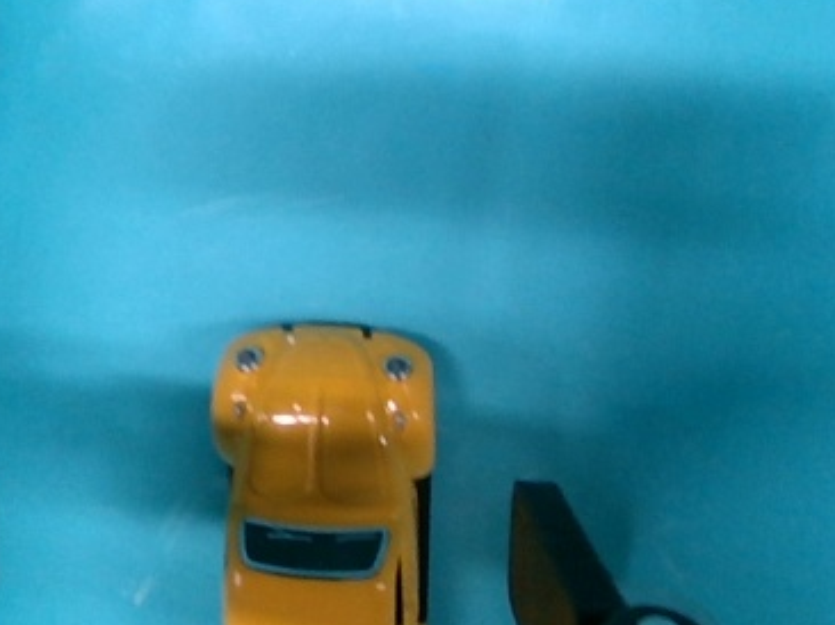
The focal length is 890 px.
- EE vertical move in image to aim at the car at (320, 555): down
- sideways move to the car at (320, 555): 1.3 centimetres right
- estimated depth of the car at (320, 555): 17.9 centimetres
